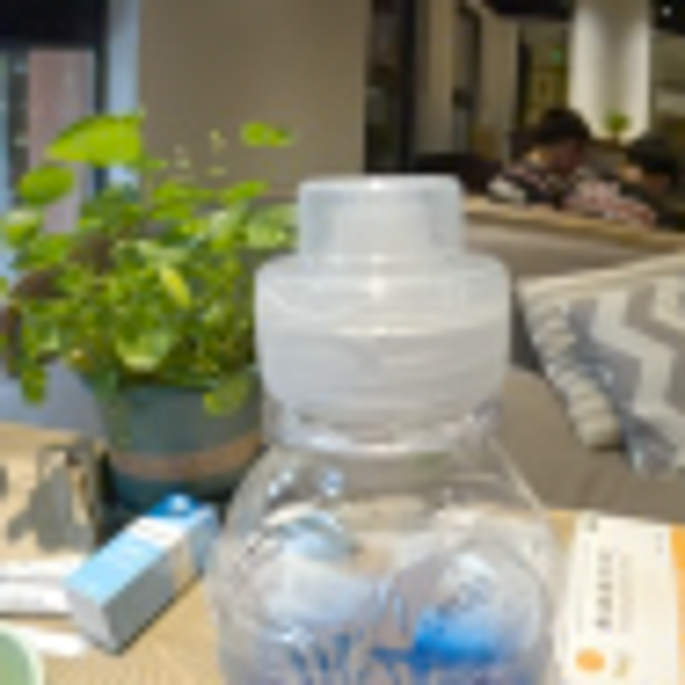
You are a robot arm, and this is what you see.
Operator: The zigzag-patterned cushion is how far from the camera?
Robot: 102.8 centimetres
Operator: What depth would a depth sensor at the camera report for the leafy green plant at pixel column 142, row 273?
Robot: 39.5 centimetres
